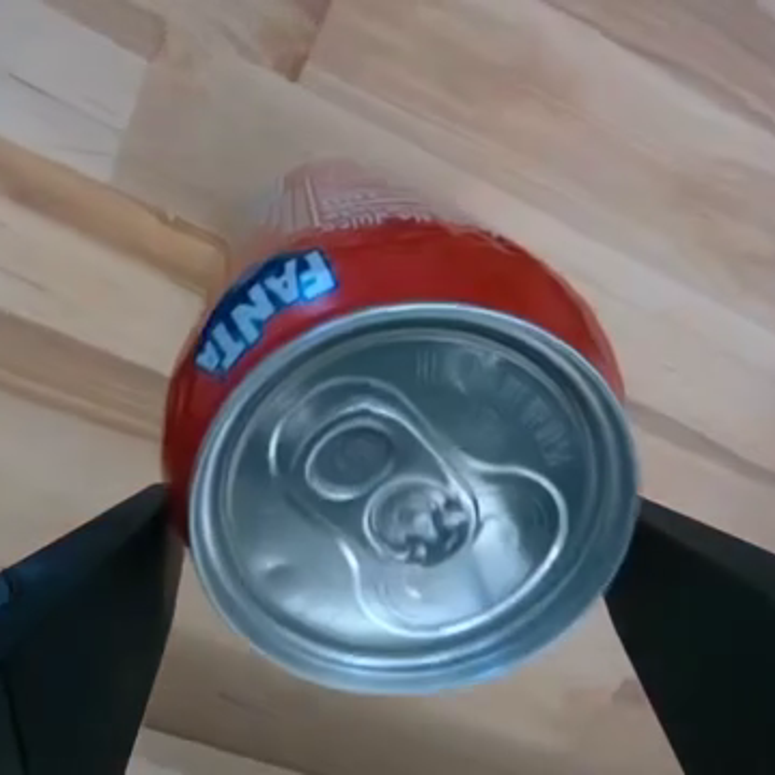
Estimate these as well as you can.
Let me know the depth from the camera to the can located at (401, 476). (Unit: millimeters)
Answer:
83 mm
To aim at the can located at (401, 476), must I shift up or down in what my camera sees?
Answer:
up
